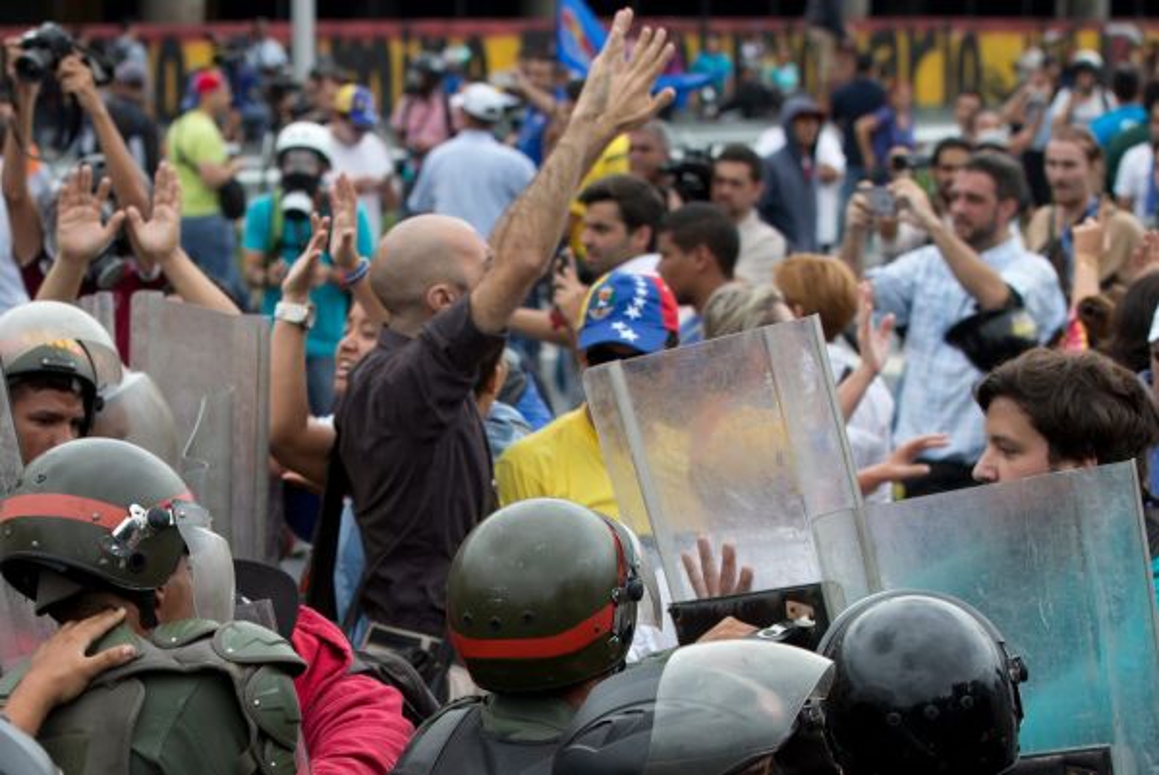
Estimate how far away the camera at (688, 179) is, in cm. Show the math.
Edge pixels: (688, 149), (688, 202)
True span ≈ 24.4 cm
Apparent span = 202 - 149 = 53 px
Focal length ≈ 3740 px
Depth = focal length · true span / apparent span = 3740 · 24.4 / 53 = 1721.8 cm
